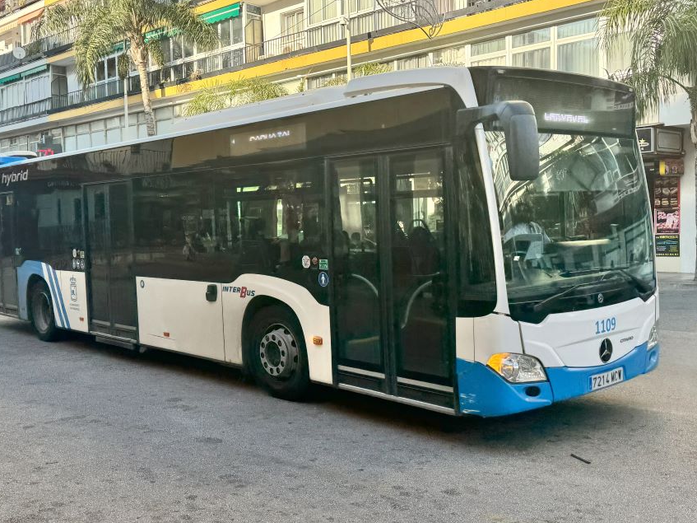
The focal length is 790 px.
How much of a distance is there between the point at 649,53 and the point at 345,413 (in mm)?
14106

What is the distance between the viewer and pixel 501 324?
546 centimetres

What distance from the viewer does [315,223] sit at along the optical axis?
6827 mm

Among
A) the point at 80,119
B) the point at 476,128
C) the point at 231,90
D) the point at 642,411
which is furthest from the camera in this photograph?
the point at 80,119

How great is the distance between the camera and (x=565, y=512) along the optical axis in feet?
14.7

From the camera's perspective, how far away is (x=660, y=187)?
21.8 meters

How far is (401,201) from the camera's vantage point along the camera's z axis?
6.08m

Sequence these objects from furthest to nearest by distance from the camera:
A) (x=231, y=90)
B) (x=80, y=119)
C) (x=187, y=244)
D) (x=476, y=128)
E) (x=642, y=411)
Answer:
(x=80, y=119), (x=231, y=90), (x=187, y=244), (x=642, y=411), (x=476, y=128)

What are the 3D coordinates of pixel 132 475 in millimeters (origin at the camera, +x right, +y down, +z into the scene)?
(-1453, 1435, 5318)

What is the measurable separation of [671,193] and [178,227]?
55.7 ft

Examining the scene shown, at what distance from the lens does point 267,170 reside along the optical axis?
734 centimetres

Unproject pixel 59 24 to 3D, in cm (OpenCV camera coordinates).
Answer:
(-989, -811, 2684)

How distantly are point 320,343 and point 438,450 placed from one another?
1529 millimetres

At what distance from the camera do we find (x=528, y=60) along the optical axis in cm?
2259

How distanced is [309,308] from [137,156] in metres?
3.43

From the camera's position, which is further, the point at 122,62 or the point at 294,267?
the point at 122,62

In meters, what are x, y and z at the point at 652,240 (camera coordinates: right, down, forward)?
(2.47, -0.17, 6.42)

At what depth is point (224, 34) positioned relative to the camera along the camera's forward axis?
3174 cm

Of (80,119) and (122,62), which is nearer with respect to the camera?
(122,62)

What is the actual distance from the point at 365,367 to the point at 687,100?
1677 centimetres

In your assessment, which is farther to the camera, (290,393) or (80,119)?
(80,119)

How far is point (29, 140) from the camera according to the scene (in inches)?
1695

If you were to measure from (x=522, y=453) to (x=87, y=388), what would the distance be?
4.75m
